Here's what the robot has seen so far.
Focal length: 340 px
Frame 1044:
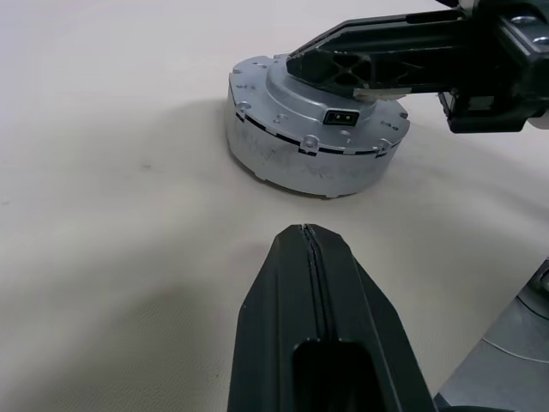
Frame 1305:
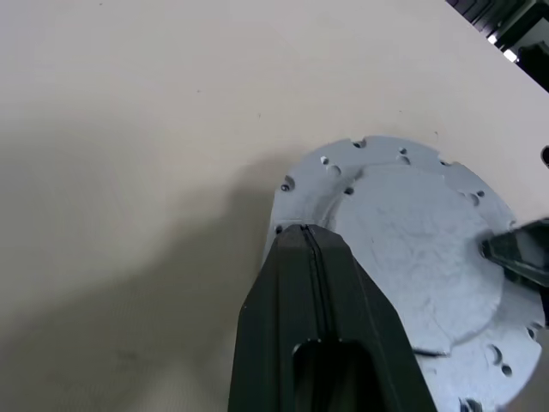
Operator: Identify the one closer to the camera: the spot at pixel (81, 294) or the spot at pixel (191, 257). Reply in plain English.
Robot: The nearer one is the spot at pixel (81, 294).
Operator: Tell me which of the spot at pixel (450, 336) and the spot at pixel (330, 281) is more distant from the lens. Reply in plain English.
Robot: I'd go with the spot at pixel (450, 336).
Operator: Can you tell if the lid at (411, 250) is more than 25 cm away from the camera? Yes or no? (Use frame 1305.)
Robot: No.
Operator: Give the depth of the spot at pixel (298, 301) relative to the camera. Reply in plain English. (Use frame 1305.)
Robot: Around 6.2 cm.
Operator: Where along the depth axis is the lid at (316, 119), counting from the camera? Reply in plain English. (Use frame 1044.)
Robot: Estimated at 15.8 cm.
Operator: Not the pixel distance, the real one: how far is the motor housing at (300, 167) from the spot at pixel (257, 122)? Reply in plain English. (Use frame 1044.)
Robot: Roughly 2.9 cm in a straight line.
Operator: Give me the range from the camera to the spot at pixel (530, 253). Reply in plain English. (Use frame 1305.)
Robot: The camera is 10.7 cm from the spot at pixel (530, 253).
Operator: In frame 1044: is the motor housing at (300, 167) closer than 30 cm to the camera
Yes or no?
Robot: Yes.
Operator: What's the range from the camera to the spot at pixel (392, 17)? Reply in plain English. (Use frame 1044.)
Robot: Its depth is about 13.3 cm.
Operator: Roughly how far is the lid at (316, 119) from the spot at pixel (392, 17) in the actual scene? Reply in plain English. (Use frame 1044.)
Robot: Just about 5.1 cm.
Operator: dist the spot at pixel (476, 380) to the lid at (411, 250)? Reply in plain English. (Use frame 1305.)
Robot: Roughly 3.9 cm.
